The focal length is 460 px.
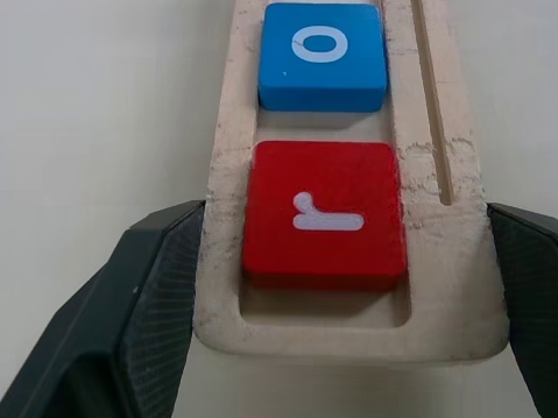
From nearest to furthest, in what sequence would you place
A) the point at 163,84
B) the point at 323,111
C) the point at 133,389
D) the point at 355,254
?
the point at 133,389
the point at 355,254
the point at 323,111
the point at 163,84

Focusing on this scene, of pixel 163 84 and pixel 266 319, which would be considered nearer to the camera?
pixel 266 319

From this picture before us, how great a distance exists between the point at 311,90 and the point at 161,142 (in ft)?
0.179

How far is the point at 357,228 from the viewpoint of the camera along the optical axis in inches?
3.42

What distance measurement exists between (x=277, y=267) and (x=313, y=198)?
16mm

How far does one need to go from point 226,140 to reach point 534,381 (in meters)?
0.078

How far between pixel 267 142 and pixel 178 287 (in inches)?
1.45

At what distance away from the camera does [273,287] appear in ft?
0.294

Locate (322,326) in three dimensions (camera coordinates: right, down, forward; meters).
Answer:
(0.008, 0.023, 0.088)

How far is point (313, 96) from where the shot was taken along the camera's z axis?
0.350ft

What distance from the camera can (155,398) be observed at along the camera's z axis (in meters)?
0.070

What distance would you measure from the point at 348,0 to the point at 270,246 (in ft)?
0.270

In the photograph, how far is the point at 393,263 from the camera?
0.083 metres

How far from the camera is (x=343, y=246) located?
0.085m

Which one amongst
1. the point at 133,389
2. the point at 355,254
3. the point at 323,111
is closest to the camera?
the point at 133,389

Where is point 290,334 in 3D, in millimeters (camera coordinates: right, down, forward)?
(2, 23, 86)

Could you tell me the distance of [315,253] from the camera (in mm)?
85

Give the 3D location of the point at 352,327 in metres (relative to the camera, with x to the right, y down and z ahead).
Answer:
(0.014, 0.023, 0.087)

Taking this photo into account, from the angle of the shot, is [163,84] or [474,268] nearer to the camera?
[474,268]

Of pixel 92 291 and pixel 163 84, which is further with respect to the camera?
pixel 163 84

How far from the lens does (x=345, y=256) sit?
0.275ft

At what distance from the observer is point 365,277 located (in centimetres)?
8.3
